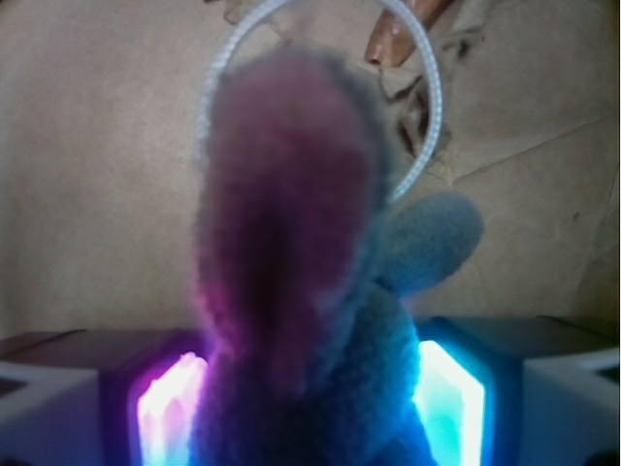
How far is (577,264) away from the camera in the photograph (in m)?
0.066

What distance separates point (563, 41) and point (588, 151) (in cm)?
2.5

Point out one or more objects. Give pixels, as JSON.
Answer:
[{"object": "gray animal", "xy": [320, 321]}]

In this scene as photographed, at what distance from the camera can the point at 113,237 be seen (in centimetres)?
6.0

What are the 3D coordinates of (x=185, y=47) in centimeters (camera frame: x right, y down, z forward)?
(-2.1, -3.6, 5.8)

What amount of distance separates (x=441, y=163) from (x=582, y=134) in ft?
0.112

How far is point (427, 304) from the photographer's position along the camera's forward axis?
6.2 centimetres

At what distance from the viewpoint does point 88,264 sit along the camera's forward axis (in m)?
0.061

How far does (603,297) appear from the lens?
0.066 meters

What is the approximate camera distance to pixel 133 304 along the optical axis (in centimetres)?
6.2

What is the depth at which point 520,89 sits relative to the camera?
0.203 ft

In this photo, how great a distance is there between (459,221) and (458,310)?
18mm

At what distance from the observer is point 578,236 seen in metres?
0.065

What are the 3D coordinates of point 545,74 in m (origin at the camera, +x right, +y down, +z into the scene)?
(0.053, -0.034, 0.062)
